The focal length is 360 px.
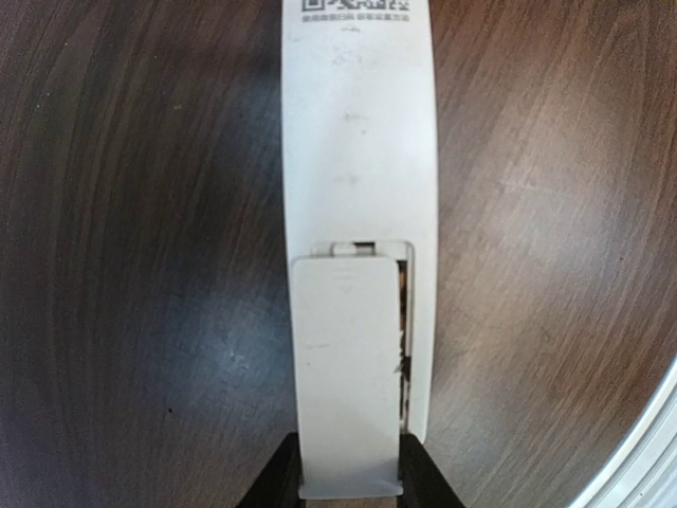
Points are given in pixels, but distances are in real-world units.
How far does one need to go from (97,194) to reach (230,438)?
0.333ft

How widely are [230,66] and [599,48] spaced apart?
0.12 metres

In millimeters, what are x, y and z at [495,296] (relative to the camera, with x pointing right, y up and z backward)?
(46, -10, -104)

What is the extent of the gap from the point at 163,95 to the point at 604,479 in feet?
0.80

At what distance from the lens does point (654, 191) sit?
9.3cm

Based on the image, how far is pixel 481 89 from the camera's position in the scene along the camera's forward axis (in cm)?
9.1

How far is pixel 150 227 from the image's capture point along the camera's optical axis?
4.08 inches

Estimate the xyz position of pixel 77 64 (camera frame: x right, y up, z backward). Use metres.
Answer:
(-0.100, 0.075, -0.092)

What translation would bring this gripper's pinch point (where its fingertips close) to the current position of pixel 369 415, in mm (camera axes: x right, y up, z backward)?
(4, 18, 15)

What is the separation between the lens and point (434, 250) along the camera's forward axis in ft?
0.27

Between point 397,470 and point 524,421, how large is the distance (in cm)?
6.5

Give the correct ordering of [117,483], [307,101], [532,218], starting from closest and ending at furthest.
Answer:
[307,101]
[532,218]
[117,483]

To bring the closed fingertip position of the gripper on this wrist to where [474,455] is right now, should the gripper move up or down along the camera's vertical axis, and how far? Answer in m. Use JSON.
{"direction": "down", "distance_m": 0.020}

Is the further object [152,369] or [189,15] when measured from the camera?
[152,369]

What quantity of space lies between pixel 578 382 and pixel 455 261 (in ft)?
0.23

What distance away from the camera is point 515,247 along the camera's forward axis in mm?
100

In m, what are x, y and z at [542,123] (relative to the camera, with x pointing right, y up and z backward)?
(0.059, 0.043, -0.092)

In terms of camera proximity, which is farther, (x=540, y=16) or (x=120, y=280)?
(x=120, y=280)

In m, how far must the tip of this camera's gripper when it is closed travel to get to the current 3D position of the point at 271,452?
0.04

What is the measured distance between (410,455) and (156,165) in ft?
0.36

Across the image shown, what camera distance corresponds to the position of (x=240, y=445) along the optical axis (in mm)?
120

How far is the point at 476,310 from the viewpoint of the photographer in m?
0.10

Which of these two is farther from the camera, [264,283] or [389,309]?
[264,283]

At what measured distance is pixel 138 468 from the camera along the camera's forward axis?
128 millimetres

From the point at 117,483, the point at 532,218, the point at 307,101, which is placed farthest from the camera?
the point at 117,483

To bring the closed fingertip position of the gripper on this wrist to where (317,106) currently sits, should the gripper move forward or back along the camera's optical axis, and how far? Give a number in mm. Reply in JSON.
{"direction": "back", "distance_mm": 19}

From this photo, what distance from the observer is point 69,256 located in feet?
0.35
